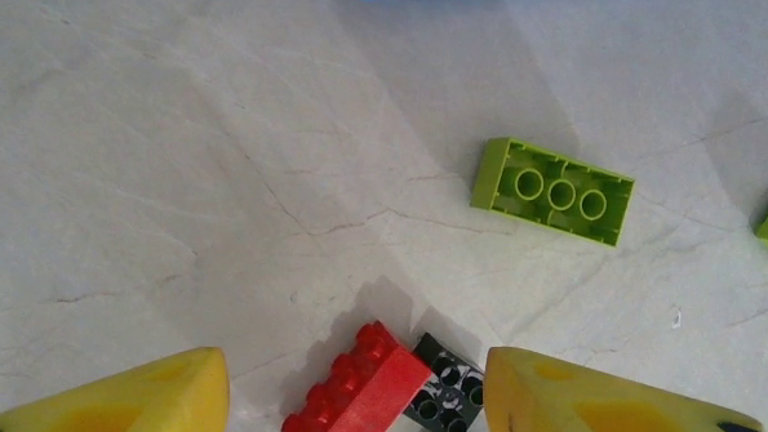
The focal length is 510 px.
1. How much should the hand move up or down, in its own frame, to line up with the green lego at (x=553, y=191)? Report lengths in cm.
2.8 cm down
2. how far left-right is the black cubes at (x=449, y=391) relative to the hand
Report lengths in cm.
4.1 cm right
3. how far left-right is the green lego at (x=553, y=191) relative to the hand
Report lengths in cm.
8.8 cm right
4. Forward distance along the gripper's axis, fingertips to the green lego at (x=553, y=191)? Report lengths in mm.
130 mm
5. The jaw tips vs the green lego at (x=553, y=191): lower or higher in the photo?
lower
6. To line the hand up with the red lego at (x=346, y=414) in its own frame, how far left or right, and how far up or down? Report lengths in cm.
0.2 cm left and 8.8 cm down
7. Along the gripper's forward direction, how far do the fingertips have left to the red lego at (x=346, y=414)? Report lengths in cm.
6.4 cm
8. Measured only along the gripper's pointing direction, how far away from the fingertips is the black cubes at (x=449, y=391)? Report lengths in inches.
3.3 in
